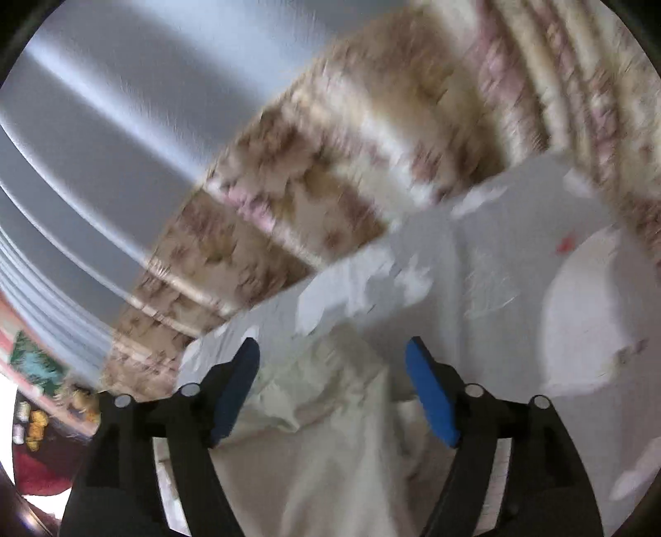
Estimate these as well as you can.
Q: What's the additional depth of the surface at (x=199, y=316) compared with the surface at (x=474, y=86)?
A: 42.4 centimeters
Q: How far into the scene is the pale garment at (x=331, y=434), counting from the camera?
A: 22.6 centimeters
Q: The pale garment at (x=331, y=434) is how far from the surface at (x=474, y=86)?
A: 48.0 centimeters
Q: Is the surface at (x=217, y=282) nearer to the camera than the surface at (x=311, y=187), or the other way round?
A: the surface at (x=311, y=187)
